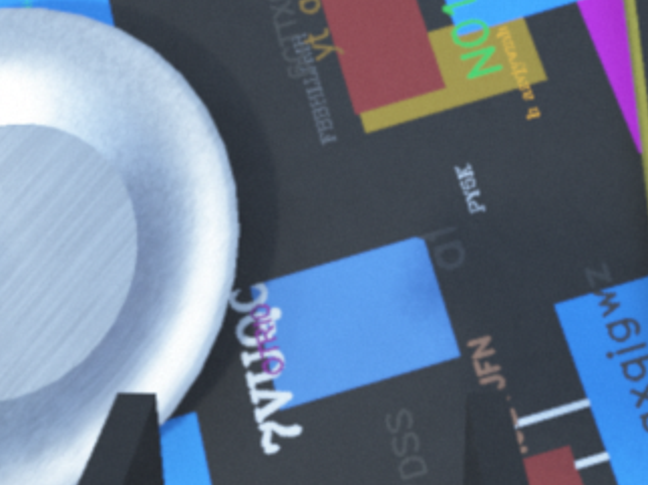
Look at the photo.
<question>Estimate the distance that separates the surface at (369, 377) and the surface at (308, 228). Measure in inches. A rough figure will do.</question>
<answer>approx. 2 inches</answer>
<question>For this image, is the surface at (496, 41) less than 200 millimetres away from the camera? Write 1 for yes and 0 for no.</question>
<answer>0</answer>
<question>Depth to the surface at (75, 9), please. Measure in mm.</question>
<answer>approx. 316 millimetres</answer>
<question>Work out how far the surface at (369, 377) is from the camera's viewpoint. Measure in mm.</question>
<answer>approx. 274 millimetres</answer>
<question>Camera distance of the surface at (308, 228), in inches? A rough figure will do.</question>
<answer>approx. 11 inches</answer>
